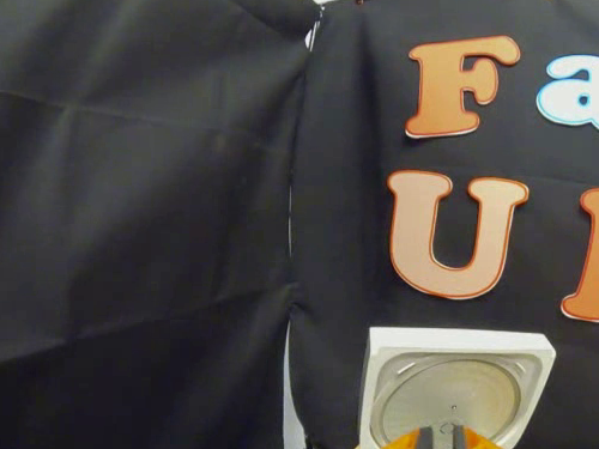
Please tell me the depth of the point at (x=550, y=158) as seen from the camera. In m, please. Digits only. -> 0.688
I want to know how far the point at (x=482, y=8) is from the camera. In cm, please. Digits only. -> 84.7
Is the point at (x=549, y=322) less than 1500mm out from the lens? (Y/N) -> Y.
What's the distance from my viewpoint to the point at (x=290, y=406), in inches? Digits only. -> 42.9
